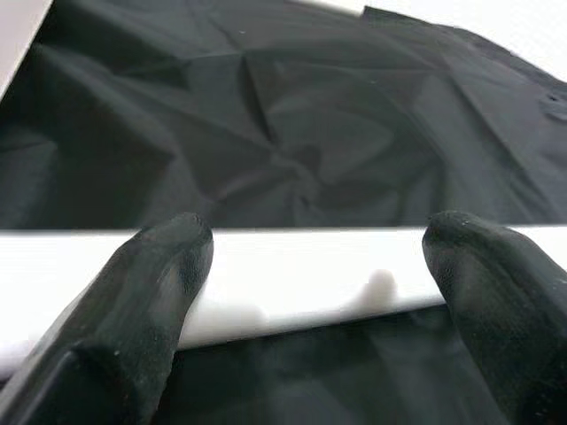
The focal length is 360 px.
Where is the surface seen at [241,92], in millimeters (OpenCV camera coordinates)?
(-35, -90, 268)

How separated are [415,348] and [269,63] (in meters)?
0.268

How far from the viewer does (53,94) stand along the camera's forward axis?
21.3cm

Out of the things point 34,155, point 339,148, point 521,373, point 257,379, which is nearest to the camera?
point 521,373

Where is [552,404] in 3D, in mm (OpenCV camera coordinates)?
(44, 32, 59)

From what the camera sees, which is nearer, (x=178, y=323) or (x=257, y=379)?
(x=178, y=323)

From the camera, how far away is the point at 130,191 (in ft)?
0.549

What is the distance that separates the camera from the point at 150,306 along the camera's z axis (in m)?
0.063

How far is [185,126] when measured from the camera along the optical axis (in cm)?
22.1

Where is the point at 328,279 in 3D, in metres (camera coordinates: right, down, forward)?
(0.014, 0.023, 0.121)

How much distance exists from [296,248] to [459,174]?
7.19 inches

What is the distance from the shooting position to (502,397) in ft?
0.225

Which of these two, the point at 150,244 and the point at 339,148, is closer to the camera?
the point at 150,244

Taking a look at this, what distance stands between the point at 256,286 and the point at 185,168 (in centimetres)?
10.1

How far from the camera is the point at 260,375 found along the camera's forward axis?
0.387 feet

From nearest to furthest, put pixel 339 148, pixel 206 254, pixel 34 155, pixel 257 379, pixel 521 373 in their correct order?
pixel 521 373 < pixel 206 254 < pixel 257 379 < pixel 34 155 < pixel 339 148

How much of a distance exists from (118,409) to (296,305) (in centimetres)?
6.4

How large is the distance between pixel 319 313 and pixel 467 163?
0.210 m

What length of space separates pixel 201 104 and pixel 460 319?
21.4 cm

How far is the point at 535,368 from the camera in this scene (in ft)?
0.198

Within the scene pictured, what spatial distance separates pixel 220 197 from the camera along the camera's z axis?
0.588ft

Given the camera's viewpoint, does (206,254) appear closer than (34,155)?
Yes

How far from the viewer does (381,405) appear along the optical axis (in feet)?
0.401
